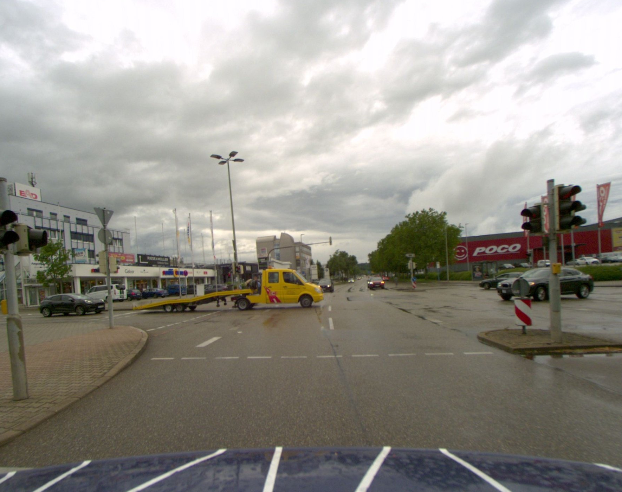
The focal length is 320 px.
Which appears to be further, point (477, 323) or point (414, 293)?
point (414, 293)

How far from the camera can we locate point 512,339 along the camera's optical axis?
298 inches

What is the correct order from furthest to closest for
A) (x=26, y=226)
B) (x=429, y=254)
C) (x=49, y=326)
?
(x=429, y=254) → (x=26, y=226) → (x=49, y=326)

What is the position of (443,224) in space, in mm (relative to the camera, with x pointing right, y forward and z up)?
(25513, 66535, 3664)

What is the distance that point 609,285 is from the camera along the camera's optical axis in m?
26.6

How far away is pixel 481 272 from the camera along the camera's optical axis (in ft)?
162

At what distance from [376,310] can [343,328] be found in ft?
19.4

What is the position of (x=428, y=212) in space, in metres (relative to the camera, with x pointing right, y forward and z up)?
(22.08, 65.11, 5.92)

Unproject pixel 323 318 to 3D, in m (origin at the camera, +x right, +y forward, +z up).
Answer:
(0.46, 13.11, -3.05)

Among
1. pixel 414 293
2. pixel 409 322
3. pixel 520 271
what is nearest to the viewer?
pixel 409 322

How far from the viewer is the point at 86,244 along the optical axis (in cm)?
5619

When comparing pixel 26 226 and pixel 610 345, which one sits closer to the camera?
pixel 610 345

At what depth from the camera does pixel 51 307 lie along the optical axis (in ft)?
63.2

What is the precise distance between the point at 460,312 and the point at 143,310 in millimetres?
17293

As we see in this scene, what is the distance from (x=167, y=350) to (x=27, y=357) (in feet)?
10.7

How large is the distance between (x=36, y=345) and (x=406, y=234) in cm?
6217

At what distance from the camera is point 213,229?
118 ft

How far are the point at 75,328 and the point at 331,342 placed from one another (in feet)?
38.5

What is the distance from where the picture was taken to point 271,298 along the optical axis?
18.0 metres

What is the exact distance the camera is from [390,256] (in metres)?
82.3

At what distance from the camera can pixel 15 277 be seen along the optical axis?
31.3 metres

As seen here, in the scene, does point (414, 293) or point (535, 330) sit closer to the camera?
point (535, 330)

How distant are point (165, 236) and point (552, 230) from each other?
53.2 m
